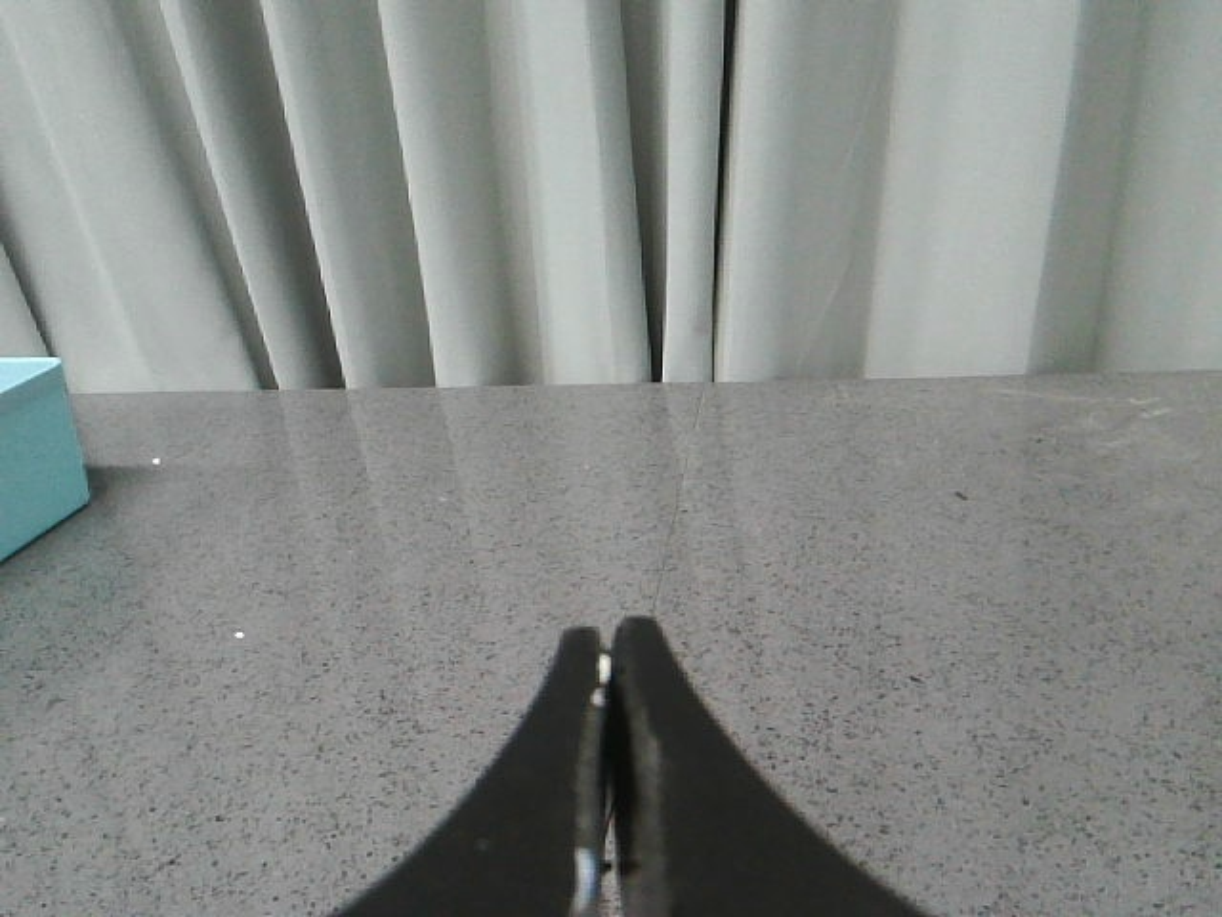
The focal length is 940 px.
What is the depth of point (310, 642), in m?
0.484
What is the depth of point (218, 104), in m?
0.734
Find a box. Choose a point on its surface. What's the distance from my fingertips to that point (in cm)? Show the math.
Where the fingertips would meet: at (629, 694), depth ≈ 11.7 cm
Box: at (35, 459), depth ≈ 60.3 cm
Ahead = object depth − fingertip depth = 60.3 − 11.7 = 48.6 cm
Right of the fingertips ≈ -36.5 cm
Down from the fingertips ≈ -1.7 cm
Straight-line distance = √(ahead² + right² + down²) = √(48.6² + (-36.5)² + (-1.7)²) = 60.8 cm
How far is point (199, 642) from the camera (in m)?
0.494
